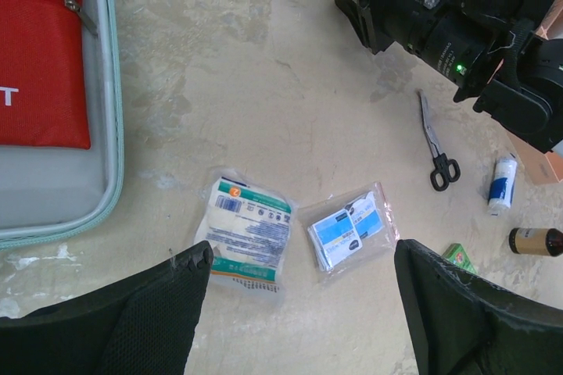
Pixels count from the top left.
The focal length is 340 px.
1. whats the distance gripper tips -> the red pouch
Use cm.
That's about 23.6 centimeters.
